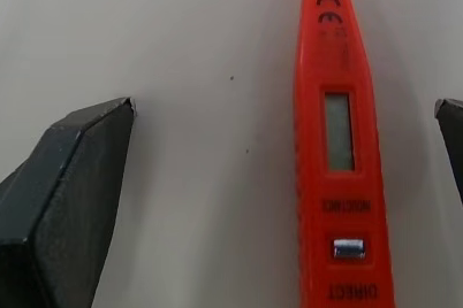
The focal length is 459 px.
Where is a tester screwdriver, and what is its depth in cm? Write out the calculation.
Pixel: (334, 125)
Edge pixels: (295, 110), (374, 107)
Size in the image = sqrt((374 - 295)**2 + (110 - 107)**2) = 79 px
True size ~ 1.6 cm
Distance from the camera = focal length * true size / size in the image = 459 * 1.6 / 79 = 9.3 cm
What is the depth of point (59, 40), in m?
0.108
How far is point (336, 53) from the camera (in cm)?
9.5
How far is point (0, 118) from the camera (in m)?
0.102
